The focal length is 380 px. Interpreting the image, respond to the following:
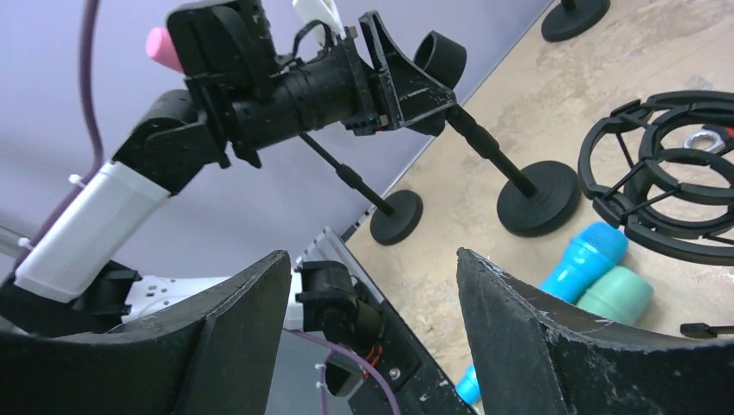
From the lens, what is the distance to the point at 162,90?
0.584 metres

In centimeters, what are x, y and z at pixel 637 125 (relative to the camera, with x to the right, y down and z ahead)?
(13.2, -4.4, 18.7)

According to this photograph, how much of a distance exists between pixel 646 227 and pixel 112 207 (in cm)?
39.0

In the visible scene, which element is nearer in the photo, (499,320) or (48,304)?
(499,320)

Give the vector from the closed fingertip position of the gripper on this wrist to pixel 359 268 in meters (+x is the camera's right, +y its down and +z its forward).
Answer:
(-0.023, 0.072, 0.516)

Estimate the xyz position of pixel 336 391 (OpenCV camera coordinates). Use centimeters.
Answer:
(-5.4, 25.7, 53.8)

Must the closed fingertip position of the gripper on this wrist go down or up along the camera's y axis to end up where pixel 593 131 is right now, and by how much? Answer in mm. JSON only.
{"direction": "up", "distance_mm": 70}

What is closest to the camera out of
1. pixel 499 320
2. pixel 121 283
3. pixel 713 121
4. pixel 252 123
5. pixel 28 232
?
pixel 499 320

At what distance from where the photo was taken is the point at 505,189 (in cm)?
52.2

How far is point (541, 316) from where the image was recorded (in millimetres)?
78

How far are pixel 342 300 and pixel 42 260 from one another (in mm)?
296

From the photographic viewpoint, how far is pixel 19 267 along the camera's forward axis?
347 millimetres

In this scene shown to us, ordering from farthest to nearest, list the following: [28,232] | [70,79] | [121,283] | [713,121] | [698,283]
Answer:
1. [28,232]
2. [70,79]
3. [121,283]
4. [698,283]
5. [713,121]

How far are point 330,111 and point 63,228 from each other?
0.863ft

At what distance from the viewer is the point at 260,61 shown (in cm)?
28.4

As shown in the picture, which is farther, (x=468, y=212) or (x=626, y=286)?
(x=468, y=212)

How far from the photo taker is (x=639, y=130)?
455mm

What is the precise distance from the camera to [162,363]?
5.6cm

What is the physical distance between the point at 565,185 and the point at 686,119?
30.0cm

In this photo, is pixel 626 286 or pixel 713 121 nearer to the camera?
pixel 713 121

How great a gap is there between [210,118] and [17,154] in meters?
0.468

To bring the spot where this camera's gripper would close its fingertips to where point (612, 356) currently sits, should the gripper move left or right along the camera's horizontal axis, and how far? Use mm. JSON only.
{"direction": "right", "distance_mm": 35}

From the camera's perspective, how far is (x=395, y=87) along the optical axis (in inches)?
13.34

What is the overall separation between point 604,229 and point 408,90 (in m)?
0.243

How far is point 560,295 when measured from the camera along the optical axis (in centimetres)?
37.2

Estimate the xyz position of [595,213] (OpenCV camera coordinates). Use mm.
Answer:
(258, 1, 435)

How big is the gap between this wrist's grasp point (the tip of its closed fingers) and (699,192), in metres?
0.143
